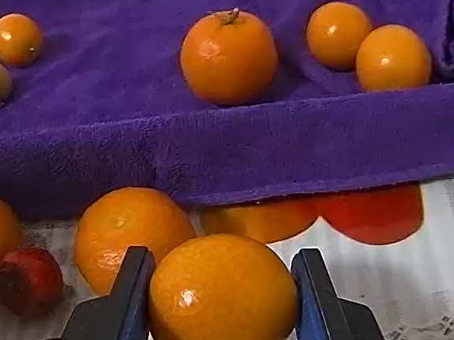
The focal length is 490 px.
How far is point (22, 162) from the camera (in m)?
0.172
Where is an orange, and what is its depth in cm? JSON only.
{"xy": [220, 297], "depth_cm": 9.5}
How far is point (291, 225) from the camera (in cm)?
17.0
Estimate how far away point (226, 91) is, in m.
0.204
